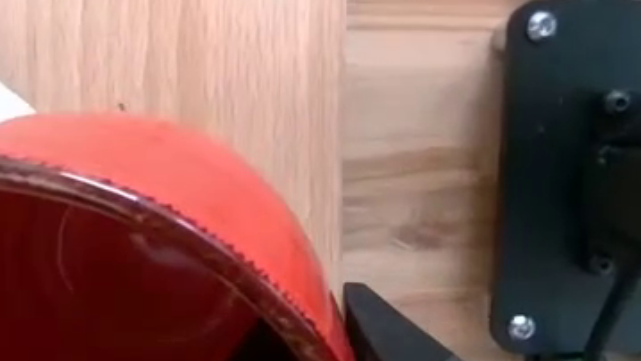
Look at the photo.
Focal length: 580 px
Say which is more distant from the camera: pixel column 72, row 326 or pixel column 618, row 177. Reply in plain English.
The more distant is pixel column 618, row 177.

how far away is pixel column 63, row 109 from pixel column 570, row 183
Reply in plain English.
Straight line: 0.17m.

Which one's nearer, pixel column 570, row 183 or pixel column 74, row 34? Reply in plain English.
Pixel column 74, row 34 is closer to the camera.

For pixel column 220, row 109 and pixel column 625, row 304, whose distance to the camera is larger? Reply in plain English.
pixel column 625, row 304

